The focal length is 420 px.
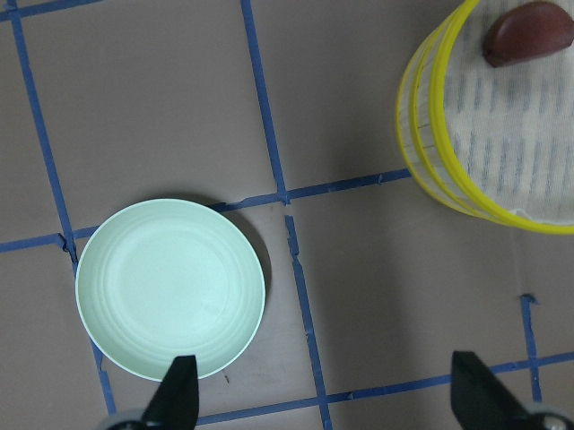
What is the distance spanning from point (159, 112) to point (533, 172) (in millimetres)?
369

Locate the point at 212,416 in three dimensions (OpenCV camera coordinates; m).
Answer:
(-0.090, 0.232, 0.483)

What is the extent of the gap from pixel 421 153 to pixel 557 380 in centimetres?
31.9

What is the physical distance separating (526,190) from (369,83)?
0.614ft

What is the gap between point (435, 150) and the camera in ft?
1.130

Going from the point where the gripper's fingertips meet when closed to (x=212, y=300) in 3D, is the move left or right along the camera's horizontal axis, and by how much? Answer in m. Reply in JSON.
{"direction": "left", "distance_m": 0.099}

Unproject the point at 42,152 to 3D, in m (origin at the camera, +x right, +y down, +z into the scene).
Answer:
(-0.270, -0.070, 0.454)

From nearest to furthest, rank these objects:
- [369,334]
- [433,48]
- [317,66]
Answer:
1. [433,48]
2. [317,66]
3. [369,334]

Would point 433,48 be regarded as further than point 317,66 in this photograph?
No

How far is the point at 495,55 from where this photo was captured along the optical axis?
343mm

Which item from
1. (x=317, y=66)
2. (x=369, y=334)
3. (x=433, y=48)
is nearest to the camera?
(x=433, y=48)

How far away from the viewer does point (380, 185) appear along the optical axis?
17.80 inches

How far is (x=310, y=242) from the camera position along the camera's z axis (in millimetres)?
460

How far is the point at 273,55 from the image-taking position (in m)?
0.439

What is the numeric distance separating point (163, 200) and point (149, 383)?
218 mm

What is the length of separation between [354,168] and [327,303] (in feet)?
0.501

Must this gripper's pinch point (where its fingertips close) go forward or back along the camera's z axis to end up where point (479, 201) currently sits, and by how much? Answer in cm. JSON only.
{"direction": "forward", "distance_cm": 17.1}

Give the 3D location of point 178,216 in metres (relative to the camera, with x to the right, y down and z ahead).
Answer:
(-0.120, 0.000, 0.450)

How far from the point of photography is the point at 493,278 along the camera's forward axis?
46.1 cm

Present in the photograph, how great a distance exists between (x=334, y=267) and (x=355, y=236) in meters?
0.042

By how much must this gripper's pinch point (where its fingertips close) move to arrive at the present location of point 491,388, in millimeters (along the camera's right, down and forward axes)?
(47, -7, -38)

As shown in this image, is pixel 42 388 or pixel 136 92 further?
pixel 42 388

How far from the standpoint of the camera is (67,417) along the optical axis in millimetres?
485

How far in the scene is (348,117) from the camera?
0.445m

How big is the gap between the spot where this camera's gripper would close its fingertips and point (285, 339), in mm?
323

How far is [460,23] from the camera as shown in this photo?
0.317 meters

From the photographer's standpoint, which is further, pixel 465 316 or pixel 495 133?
pixel 465 316
